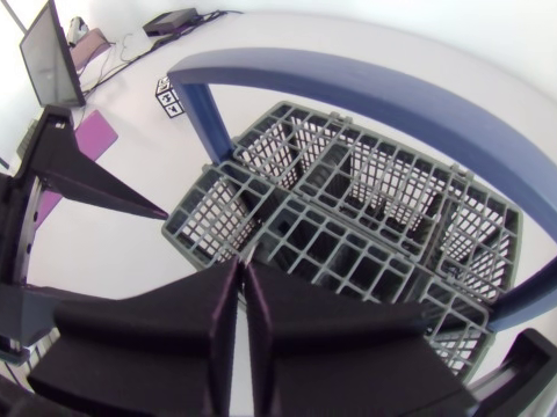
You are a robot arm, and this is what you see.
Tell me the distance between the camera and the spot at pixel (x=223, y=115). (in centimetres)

Looks like 41.0 cm.

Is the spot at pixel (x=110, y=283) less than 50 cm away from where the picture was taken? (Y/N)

Y

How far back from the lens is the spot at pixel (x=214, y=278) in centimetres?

7.5 cm from the camera.

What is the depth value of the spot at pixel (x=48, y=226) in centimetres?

I'd say 38.7 cm.

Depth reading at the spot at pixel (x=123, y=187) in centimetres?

I'd estimate 12.9 cm.

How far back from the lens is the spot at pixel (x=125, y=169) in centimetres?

Its depth is about 40.2 cm.

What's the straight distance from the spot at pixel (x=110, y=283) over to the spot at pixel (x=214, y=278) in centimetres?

31.4 cm or so.

